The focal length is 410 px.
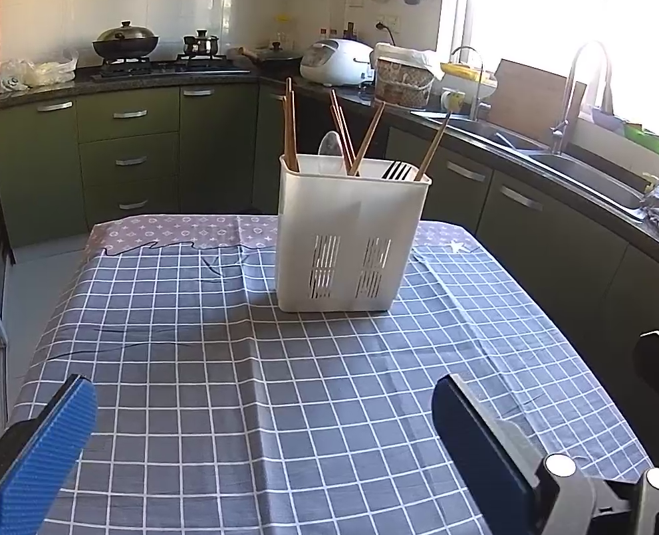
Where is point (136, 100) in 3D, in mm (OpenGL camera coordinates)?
(-807, 729, -1514)

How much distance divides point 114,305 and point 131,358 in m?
0.088

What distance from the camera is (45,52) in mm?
1503

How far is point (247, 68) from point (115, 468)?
6.626ft

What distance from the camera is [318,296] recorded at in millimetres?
433

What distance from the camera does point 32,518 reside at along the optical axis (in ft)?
0.190

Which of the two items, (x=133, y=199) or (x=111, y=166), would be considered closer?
(x=111, y=166)

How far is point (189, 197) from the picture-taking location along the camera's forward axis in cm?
192.3

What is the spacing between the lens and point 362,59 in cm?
159.3

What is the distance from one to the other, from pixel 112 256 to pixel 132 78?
1.401 metres

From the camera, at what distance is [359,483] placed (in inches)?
10.86

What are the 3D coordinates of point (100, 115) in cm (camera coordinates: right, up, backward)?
(-94.6, 65.4, -145.0)

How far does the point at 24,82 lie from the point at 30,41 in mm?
379

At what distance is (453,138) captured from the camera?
1.065 meters

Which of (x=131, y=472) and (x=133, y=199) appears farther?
(x=133, y=199)

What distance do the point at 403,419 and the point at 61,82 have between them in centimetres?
191.7

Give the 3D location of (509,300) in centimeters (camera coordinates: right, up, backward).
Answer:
(25.1, -4.4, -52.9)

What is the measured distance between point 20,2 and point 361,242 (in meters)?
2.193

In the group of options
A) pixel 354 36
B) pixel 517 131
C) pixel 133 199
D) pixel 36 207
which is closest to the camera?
pixel 517 131

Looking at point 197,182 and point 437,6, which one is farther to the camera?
point 197,182

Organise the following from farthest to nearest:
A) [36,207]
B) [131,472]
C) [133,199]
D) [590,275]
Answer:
[133,199], [36,207], [590,275], [131,472]

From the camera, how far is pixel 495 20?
147.3 centimetres

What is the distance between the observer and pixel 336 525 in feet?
0.799
